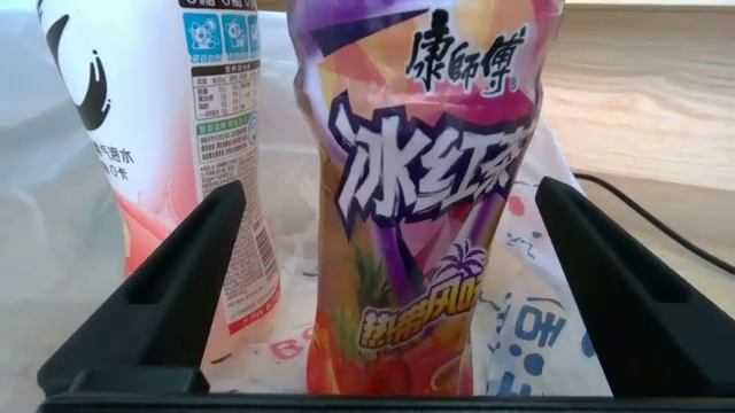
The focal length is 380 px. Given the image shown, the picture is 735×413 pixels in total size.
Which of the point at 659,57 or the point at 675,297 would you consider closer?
the point at 675,297

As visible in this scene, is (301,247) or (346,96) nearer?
(346,96)

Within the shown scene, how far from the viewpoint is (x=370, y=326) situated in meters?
0.11

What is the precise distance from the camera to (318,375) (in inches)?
5.48

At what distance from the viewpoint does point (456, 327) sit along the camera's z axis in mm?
113

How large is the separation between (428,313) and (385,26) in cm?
7.5

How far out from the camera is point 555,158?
0.19 m

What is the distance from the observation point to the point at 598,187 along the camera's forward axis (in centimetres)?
38.4

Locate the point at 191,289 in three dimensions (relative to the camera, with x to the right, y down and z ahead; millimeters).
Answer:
(-39, 18, 84)

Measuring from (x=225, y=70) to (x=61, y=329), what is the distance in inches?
5.52

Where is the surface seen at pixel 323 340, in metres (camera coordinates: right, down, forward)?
(-0.015, 0.046, 0.132)

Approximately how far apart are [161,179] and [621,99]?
430 mm

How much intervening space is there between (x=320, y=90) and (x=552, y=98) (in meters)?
0.40

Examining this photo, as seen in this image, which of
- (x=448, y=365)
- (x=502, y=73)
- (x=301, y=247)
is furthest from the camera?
(x=301, y=247)

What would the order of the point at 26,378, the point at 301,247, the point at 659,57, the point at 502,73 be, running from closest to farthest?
the point at 502,73 < the point at 26,378 < the point at 301,247 < the point at 659,57

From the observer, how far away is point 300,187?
0.858 ft

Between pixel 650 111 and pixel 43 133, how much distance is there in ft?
1.58

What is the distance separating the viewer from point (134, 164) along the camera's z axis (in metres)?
0.13

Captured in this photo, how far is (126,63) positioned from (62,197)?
0.341 ft

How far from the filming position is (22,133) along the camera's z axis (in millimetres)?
146

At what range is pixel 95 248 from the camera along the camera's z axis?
0.19m

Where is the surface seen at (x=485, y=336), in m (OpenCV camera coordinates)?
(0.058, 0.063, 0.183)

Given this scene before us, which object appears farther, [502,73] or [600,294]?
[600,294]
